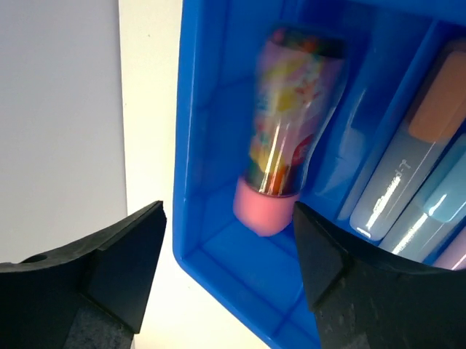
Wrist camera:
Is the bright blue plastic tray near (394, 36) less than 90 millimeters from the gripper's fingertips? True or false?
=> false
